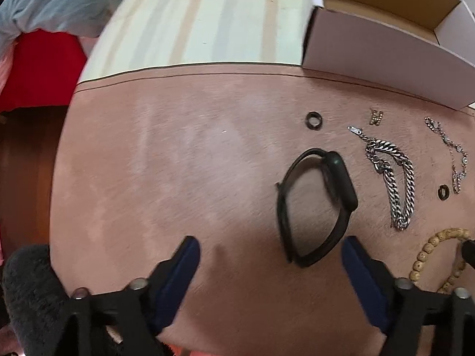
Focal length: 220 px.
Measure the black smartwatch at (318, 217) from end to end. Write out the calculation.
Real size ≈ 7.1 cm
Opposite edges: (300, 155), (329, 251)
Apparent size = √((329 − 300)² + (251 − 155)²) = 100 px
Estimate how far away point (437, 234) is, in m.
0.154
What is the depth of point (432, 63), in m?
0.115
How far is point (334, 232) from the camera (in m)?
0.148
